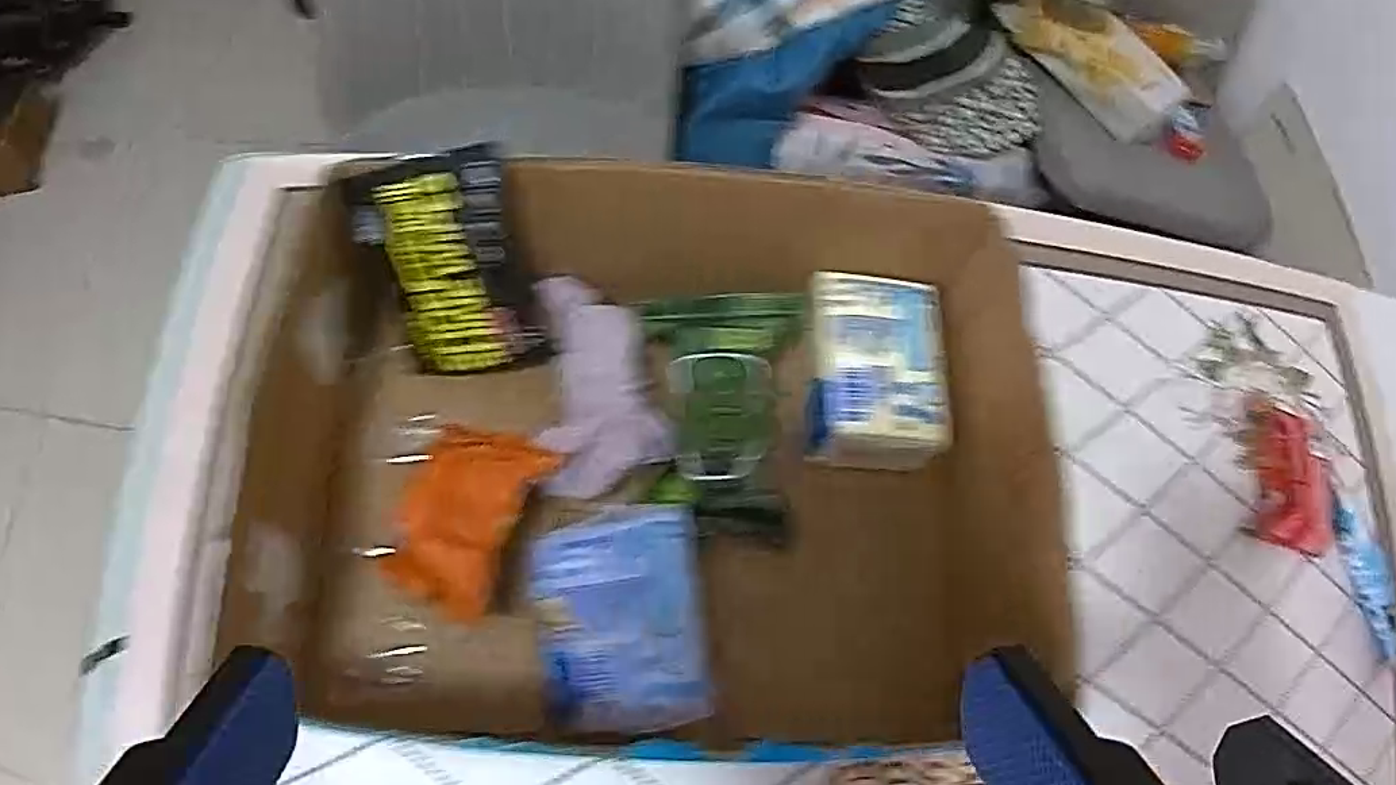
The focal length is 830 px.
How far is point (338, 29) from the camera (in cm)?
77.4
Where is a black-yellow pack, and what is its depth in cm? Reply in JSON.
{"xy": [445, 257], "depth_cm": 37.8}
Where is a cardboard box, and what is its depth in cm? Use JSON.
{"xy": [891, 642], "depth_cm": 38.5}
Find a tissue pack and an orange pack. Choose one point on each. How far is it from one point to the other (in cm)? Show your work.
Tissue pack: at (877, 372), depth ~ 39.2 cm
Orange pack: at (465, 520), depth ~ 35.2 cm
Difference in the image plane ~ 20.3 cm
Depth difference = 39.2 - 35.2 = 4.0 cm
Distance = sqrt(difference in the image plane**2 + depth difference**2) = sqrt(20.3**2 + 4.0**2) = 20.7 cm
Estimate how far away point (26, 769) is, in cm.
93.4
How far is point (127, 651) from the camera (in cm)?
37.1
